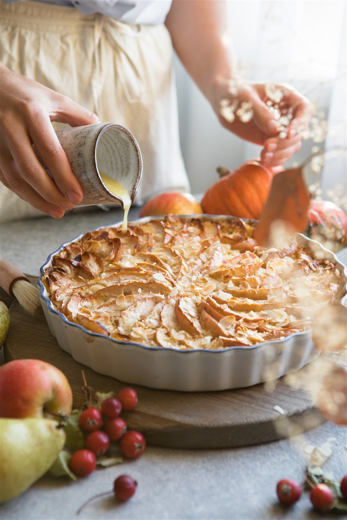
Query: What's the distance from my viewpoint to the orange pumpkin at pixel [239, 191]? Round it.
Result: 106 centimetres
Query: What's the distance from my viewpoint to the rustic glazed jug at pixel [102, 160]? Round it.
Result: 88 centimetres
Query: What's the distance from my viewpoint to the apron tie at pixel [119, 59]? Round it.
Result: 113 centimetres
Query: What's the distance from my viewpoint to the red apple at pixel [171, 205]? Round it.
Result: 107 centimetres
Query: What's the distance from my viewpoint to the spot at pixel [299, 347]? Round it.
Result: 76 centimetres
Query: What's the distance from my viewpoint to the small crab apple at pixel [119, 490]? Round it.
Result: 67 centimetres
